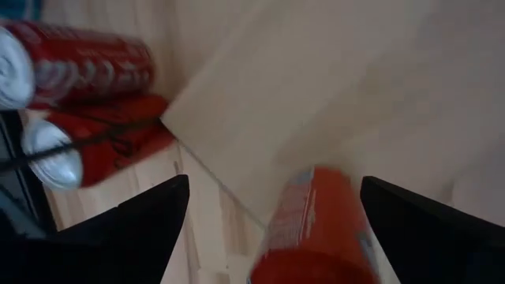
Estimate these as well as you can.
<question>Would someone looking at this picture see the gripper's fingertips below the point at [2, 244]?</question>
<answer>no</answer>
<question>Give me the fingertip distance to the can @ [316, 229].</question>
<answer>3.6 centimetres</answer>
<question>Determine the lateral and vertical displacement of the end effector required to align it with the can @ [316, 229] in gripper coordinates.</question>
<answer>right 2.1 centimetres and down 2.8 centimetres</answer>
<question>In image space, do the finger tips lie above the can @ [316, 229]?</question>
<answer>yes</answer>
